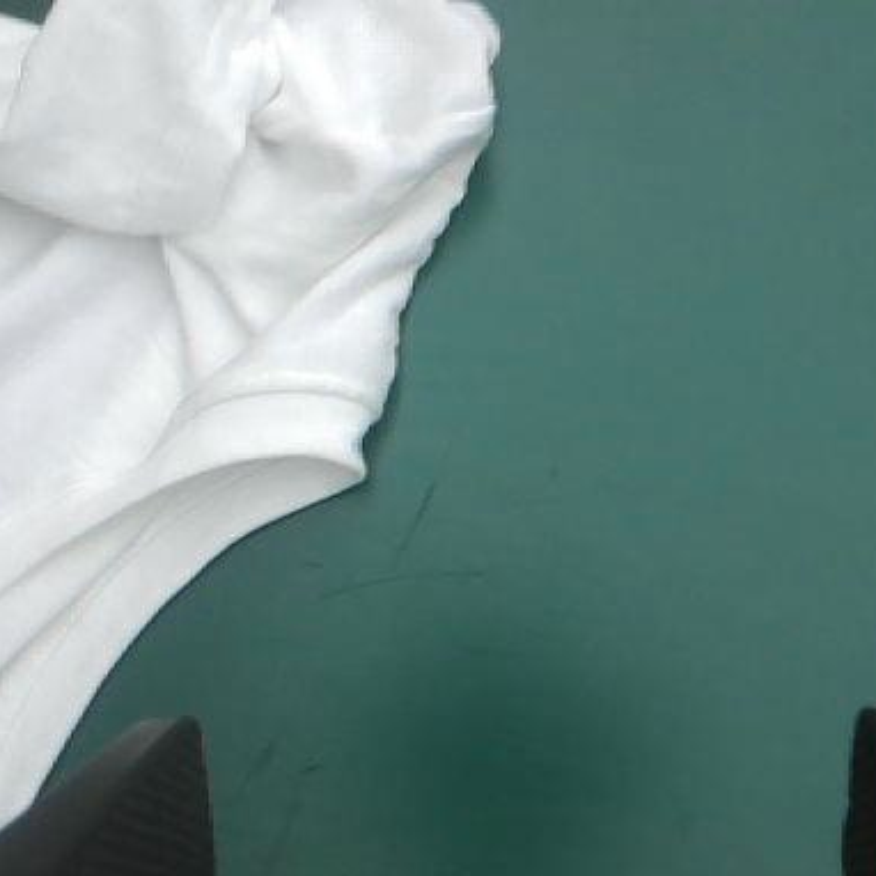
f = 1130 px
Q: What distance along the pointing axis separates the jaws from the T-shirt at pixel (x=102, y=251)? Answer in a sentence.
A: Counting only the direction the gripper points, the T-shirt at pixel (x=102, y=251) is ahead of the jaw tips by 229 millimetres.
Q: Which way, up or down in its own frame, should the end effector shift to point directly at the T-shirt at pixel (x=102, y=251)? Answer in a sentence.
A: To aim directly at the T-shirt at pixel (x=102, y=251), the end effector must shift, in its own frame, up.
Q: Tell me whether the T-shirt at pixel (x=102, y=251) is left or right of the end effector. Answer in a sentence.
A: From the hand's current position, the T-shirt at pixel (x=102, y=251) is to the left.
